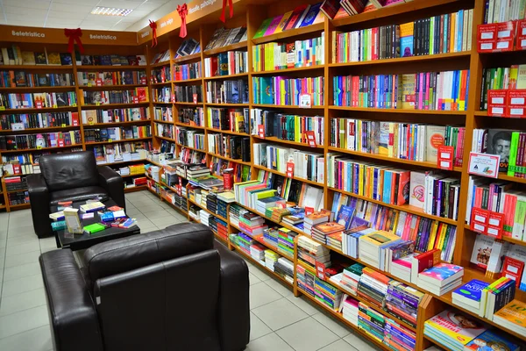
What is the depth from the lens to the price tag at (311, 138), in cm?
324.2
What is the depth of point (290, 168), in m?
3.541
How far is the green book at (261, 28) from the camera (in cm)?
379.9
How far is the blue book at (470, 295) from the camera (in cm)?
206.4
